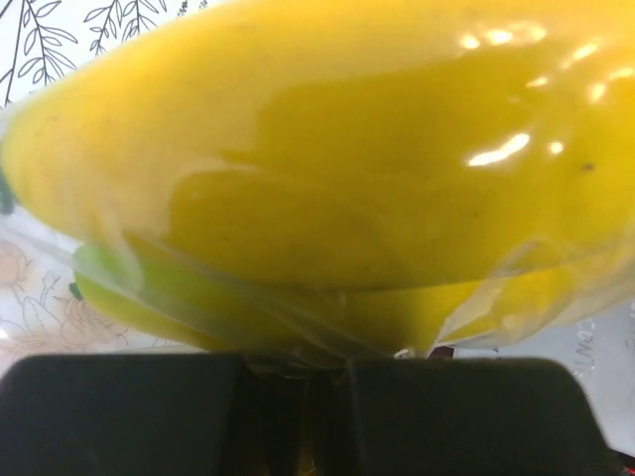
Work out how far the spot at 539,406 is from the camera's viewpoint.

Roughly 3.1 centimetres from the viewpoint.

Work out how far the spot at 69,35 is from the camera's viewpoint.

Roughly 11.9 centimetres from the viewpoint.

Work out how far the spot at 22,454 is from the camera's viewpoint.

Roughly 2.9 centimetres from the viewpoint.

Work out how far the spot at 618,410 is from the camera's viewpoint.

Roughly 22.9 centimetres from the viewpoint.

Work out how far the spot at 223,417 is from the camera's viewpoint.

Roughly 3.1 centimetres from the viewpoint.

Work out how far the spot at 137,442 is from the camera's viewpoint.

Roughly 2.9 centimetres from the viewpoint.

